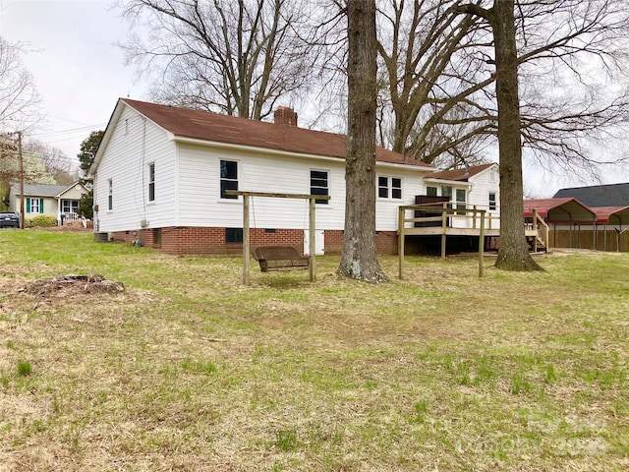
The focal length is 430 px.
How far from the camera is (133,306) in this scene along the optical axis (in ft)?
19.5

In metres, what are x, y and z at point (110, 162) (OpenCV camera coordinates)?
(-8.70, -3.12, 18.31)

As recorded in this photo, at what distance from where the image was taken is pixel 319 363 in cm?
409

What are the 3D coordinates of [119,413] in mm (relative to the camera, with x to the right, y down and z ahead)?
(-1320, 1200, 2906)

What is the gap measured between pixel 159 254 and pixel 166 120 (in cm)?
450

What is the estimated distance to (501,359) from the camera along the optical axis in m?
4.27

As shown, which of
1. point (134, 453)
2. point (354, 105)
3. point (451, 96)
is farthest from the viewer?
point (451, 96)

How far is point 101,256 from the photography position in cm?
1209

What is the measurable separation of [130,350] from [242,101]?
25.3 metres

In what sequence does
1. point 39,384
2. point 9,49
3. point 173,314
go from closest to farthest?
point 39,384 → point 173,314 → point 9,49

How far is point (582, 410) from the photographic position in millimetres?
3137

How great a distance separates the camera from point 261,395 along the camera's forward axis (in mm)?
3279

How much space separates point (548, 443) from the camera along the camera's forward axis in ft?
8.74

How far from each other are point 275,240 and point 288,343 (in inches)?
413

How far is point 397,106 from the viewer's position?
38.7 feet

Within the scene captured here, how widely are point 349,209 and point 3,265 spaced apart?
7.46 m

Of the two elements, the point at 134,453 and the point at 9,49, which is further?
the point at 9,49

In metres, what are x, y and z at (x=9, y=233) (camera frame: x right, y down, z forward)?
(-14.11, -0.11, 19.86)

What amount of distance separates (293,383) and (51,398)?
1768 millimetres

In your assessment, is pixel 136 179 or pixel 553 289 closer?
pixel 553 289

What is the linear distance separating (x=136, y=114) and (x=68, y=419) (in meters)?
15.0

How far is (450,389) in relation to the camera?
3473 millimetres

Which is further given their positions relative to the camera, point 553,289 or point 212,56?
point 212,56
